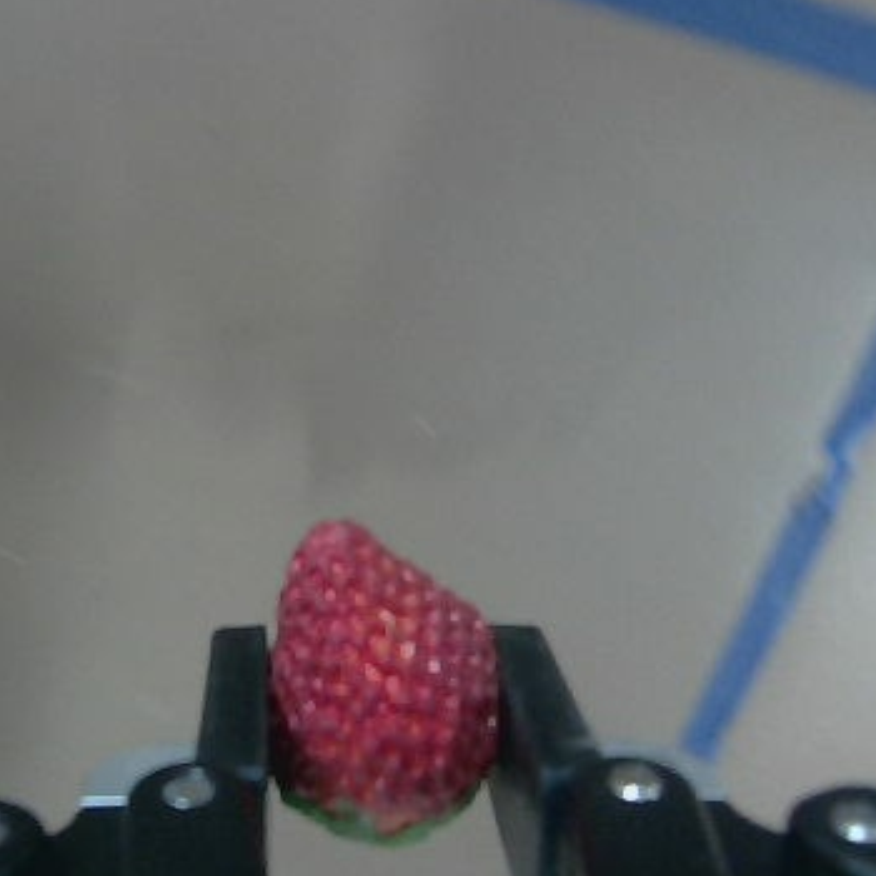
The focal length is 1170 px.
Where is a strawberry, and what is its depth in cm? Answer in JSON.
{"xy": [384, 659], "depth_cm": 13.5}
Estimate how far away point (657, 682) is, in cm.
21.1
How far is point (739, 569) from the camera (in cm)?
20.3
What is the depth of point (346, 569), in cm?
14.3
